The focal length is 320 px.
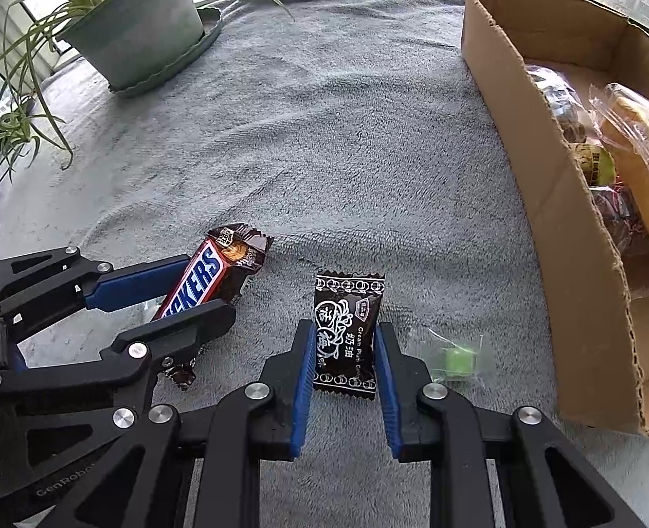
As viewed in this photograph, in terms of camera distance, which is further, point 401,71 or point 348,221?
point 401,71

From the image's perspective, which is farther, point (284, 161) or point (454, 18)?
point (454, 18)

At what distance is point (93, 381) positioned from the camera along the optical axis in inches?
3.02

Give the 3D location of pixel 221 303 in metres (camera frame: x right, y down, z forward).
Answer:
(-0.043, 0.017, 0.128)

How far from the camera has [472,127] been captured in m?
0.161

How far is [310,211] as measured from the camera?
0.165m

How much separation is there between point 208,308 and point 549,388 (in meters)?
0.157

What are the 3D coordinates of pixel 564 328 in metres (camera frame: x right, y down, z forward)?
(0.101, 0.029, 0.104)

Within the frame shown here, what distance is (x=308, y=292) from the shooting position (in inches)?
5.93

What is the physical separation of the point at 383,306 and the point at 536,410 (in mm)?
85

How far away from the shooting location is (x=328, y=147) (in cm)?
17.5

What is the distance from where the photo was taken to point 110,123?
0.247 metres

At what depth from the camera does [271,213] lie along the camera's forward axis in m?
0.169

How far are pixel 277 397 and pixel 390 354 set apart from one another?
3.8 cm

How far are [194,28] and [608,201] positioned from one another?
1.198ft

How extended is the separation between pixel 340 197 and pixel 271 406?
11.4cm

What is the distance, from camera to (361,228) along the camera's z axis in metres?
0.154

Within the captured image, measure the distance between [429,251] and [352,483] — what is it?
0.375 feet

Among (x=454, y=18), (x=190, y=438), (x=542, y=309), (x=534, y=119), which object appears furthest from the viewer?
(x=454, y=18)

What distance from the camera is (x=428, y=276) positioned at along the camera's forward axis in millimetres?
141

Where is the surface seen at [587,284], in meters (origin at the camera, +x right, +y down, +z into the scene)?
(0.092, 0.009, 0.083)

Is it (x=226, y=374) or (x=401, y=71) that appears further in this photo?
(x=401, y=71)

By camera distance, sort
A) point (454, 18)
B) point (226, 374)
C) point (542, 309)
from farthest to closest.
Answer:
1. point (454, 18)
2. point (226, 374)
3. point (542, 309)
